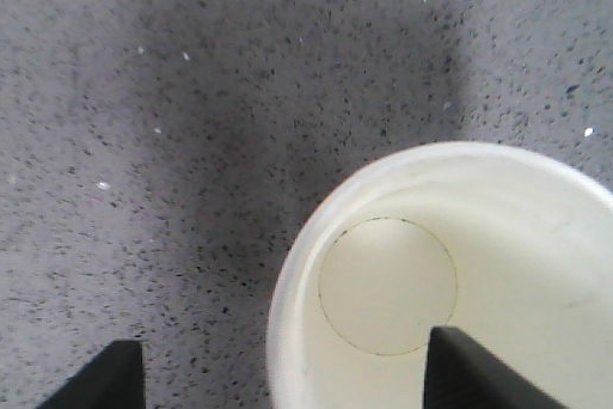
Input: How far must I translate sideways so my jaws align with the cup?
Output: Right by 0.066 m.
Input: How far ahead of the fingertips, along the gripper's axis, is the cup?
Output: 0.068 m.
